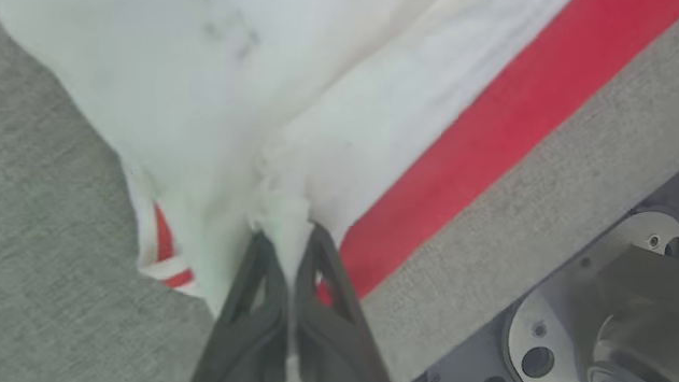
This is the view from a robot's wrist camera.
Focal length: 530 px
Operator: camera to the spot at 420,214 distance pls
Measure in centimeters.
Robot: roughly 14 cm
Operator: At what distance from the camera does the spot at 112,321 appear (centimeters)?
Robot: roughly 12 cm
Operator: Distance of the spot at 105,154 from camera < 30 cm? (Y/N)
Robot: Y
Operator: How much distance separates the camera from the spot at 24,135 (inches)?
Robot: roughly 4 in
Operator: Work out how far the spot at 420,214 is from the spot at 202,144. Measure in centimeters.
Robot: roughly 6 cm
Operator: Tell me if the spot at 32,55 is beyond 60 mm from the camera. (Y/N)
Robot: Y
